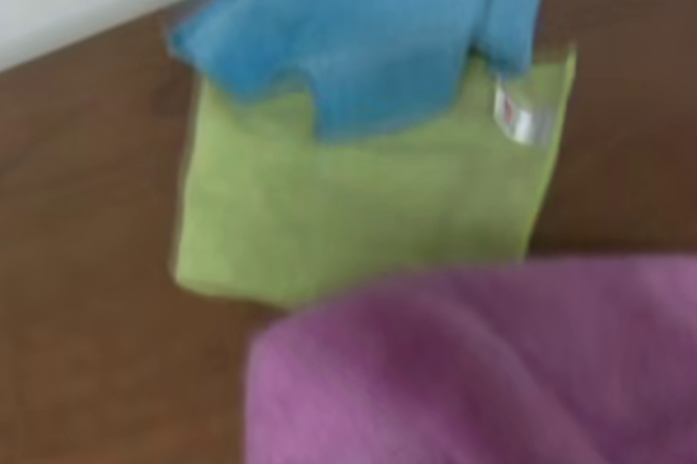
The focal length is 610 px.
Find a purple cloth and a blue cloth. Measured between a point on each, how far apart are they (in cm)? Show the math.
Purple cloth: pixel (468, 386), depth ≈ 24.3 cm
Blue cloth: pixel (366, 36), depth ≈ 31.7 cm
Offset in the image plane ≈ 17.7 cm
Depth offset = 31.7 − 24.3 = 7.4 cm
Distance = √(offset in the image plane² + depth offset²) = √(17.7² + 7.4²) = 19.2 cm
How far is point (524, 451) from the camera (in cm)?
23.0
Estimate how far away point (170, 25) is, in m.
0.430
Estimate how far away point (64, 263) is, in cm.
36.2
